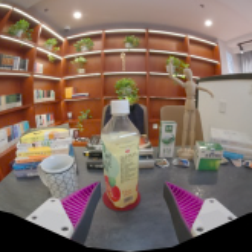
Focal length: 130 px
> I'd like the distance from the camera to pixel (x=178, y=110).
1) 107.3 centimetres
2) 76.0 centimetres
1
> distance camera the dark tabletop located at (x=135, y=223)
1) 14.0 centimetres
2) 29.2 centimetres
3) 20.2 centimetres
3
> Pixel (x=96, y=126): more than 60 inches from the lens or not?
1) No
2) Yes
2
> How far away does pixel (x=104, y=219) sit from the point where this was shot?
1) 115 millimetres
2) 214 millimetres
2
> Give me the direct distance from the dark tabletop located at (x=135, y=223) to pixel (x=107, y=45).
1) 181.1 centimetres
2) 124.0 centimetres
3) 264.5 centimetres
3
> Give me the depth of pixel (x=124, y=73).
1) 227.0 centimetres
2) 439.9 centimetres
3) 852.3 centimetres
1
